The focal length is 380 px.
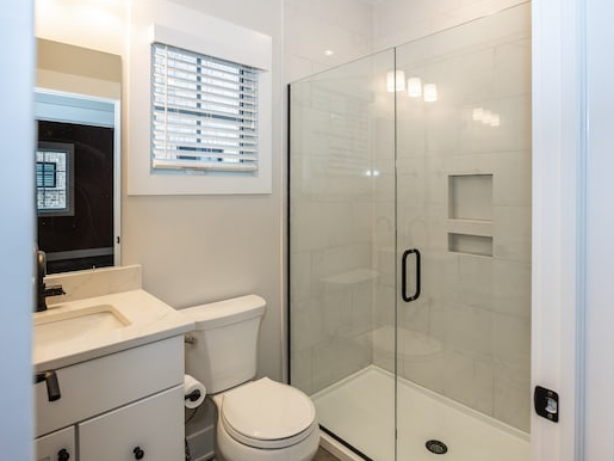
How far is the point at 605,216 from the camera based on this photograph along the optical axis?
0.70 metres

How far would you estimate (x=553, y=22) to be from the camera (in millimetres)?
746

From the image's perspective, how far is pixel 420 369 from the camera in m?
2.32

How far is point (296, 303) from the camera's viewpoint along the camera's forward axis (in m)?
2.33

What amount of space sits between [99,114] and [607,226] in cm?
171

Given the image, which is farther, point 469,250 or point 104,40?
point 469,250

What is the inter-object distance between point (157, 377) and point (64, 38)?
1319mm

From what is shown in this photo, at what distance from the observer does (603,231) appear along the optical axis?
0.71 meters

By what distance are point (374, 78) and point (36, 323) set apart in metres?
2.06

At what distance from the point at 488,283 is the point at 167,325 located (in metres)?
1.64

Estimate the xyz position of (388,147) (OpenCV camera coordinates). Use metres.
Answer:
(0.50, -0.51, 2.29)

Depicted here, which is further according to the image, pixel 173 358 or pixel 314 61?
pixel 314 61

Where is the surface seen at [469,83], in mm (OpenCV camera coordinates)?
(871, -792, 2002)

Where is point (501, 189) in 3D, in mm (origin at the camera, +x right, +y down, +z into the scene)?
(1012, -215, 1950)

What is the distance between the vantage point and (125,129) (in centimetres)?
162

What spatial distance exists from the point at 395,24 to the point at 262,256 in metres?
1.79

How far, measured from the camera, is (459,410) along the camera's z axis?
219 cm

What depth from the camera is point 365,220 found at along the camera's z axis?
8.06ft

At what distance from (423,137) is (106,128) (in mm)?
1658

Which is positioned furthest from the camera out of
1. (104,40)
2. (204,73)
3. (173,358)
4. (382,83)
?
(382,83)

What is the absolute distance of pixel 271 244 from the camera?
2188 millimetres

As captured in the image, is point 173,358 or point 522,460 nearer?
point 173,358

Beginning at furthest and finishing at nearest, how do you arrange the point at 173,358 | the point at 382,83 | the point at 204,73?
the point at 382,83
the point at 204,73
the point at 173,358
